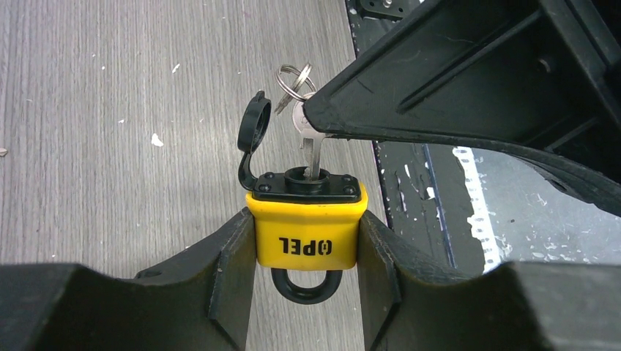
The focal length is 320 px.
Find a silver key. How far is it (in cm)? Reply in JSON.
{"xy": [313, 137], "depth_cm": 12.6}
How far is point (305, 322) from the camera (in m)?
0.242
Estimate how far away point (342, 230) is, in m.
0.128
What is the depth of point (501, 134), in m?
0.111
